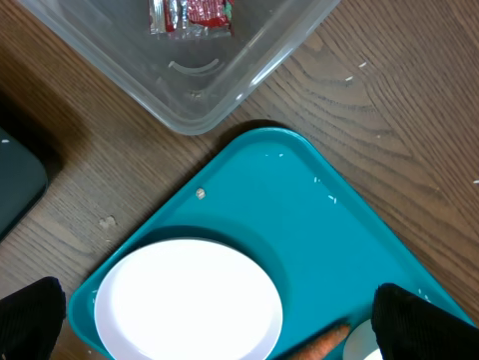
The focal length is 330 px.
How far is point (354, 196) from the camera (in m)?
0.30
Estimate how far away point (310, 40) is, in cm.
26.1
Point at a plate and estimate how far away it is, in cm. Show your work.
Location: (190, 301)
Endpoints: (95, 299), (279, 299)
Span in the image = 279 - 95 = 184 px
Real span: about 18.1 cm
Distance = focal length * real span / span in the image = 330 * 18.1 / 184 = 32.5 cm
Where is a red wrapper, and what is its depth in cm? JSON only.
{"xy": [191, 15], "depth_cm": 24.5}
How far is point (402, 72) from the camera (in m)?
0.27
